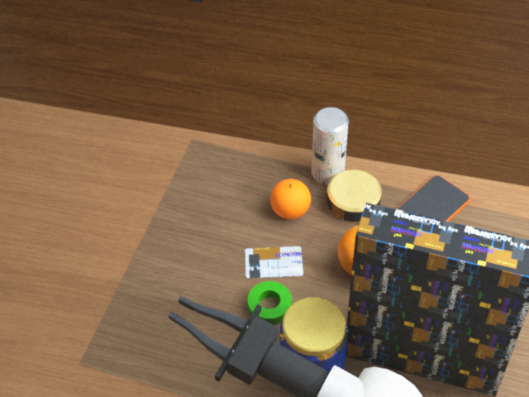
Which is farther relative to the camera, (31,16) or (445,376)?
(31,16)

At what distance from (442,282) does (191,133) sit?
0.623 metres

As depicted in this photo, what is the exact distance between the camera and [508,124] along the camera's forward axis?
2.630m

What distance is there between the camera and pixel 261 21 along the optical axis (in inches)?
114.60

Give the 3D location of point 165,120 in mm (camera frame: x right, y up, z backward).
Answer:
(-275, 217, -2661)

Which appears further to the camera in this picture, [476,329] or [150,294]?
[150,294]

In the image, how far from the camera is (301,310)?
1249 mm

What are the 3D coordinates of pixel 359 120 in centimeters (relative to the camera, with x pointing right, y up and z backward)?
(26.5, 21.6, -264.9)

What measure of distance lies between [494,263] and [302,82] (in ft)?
5.585

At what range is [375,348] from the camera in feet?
4.299

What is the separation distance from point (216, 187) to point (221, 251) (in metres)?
0.127

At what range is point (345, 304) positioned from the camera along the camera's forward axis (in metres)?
1.407

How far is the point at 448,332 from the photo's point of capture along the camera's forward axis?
4.021 feet

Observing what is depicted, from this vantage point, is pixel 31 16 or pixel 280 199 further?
pixel 31 16

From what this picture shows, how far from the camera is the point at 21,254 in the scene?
147.4cm

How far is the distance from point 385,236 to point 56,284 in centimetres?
55.9

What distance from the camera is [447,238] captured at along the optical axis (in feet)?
3.682

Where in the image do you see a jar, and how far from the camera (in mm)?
(316, 332), 1228 mm

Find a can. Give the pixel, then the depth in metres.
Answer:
(352, 194), 1.491 metres
